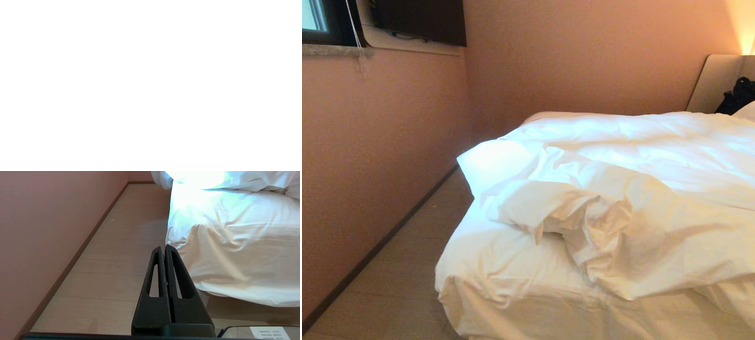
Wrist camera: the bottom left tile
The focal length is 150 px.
**Question:** Which is closest to the camera between point <242, 252> and the pale floor @ <105, 269>?
**Answer:** point <242, 252>

**Question:** Compute the norm of the vector from point <148, 210> to point <70, 201>. In centimetres, please. A rough figure will do.
**Answer:** 85

**Question:** Is point <70, 267> at a shallower depth than point <43, 317>? (yes/no)
**Answer:** no

**Question:** In three-dimensional space, how far apart are point <75, 306> and the pale floor @ <105, 269> in centimetres? A rough figure will do.
**Answer:** 29

**Question:** Give me the depth of point <74, 180>. In centimetres, please. A rough figure will do.
**Answer:** 107

**Question:** How far does the camera sit from point <70, 201> in centimetres? A rough figure will do.
**Answer:** 103

**Question:** If you measured from the camera, would point <148, 210> or point <75, 306> be closer?
**Answer:** point <75, 306>

